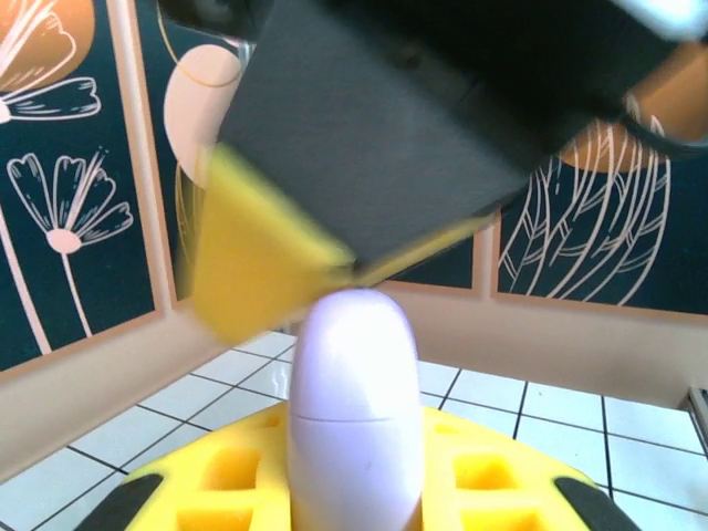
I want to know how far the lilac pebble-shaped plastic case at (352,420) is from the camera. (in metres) 0.059
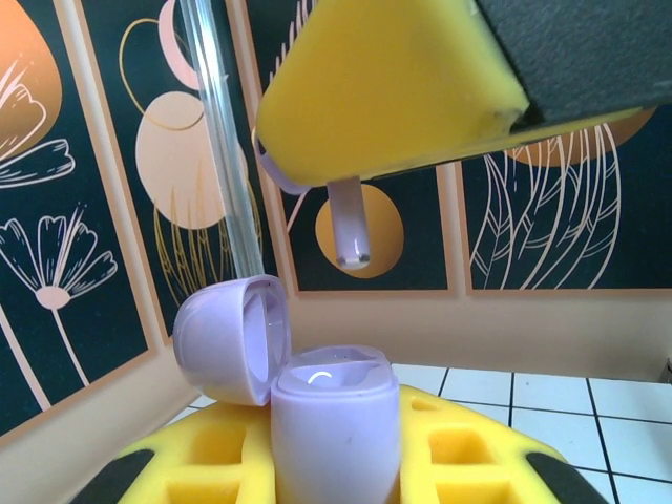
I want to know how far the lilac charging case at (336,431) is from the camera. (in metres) 0.055
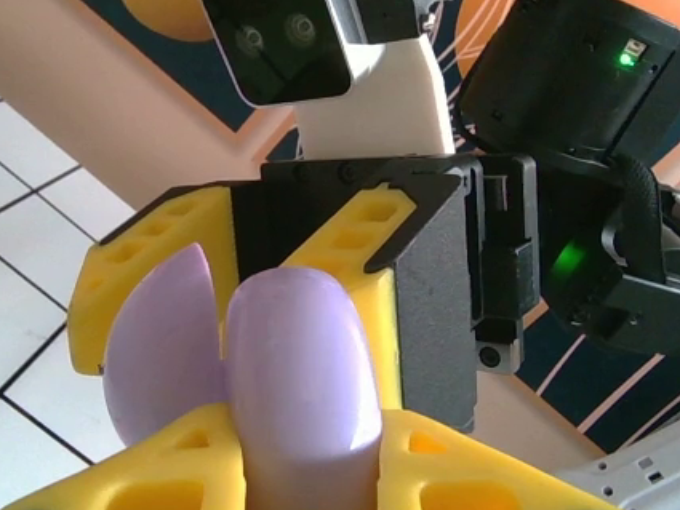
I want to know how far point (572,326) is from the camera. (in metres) 0.262
